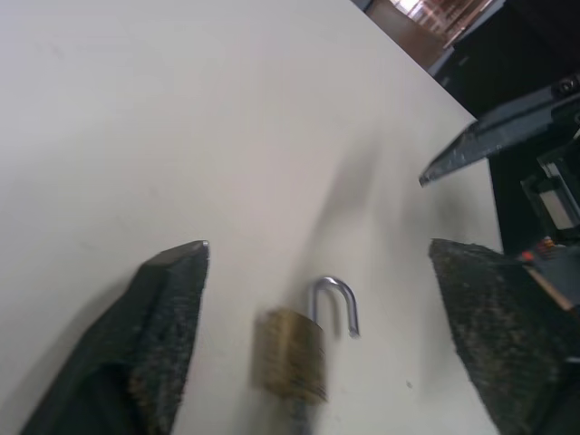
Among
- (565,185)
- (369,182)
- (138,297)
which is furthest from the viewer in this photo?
(369,182)

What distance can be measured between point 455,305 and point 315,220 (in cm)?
9.0

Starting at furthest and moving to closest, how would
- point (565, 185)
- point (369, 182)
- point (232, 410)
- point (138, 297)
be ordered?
1. point (369, 182)
2. point (565, 185)
3. point (232, 410)
4. point (138, 297)

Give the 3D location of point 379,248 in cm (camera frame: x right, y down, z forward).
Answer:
(4.6, 1.5, 18.5)

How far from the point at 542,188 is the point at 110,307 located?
6.53 inches

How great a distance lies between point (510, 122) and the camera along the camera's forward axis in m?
0.145

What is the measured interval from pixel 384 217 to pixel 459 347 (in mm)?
126

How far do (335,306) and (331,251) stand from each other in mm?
30

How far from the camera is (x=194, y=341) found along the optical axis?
8.6 centimetres

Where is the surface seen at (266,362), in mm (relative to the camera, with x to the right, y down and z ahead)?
(-7, 45, 111)

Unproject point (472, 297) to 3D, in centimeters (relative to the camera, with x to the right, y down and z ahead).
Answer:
(4.1, 1.8, 8.0)

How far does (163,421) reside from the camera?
0.067 m

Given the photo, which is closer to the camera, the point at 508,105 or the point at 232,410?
the point at 232,410

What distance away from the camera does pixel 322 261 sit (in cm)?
15.6

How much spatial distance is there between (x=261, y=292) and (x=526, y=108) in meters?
0.130

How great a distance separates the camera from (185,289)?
0.081m

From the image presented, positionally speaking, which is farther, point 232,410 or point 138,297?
point 232,410

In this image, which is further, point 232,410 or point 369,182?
point 369,182

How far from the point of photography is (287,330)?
0.112 metres

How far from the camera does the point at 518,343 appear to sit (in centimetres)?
6.4

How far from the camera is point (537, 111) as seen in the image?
14.4cm

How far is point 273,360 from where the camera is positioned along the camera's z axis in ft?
0.354

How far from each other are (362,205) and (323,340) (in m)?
0.094
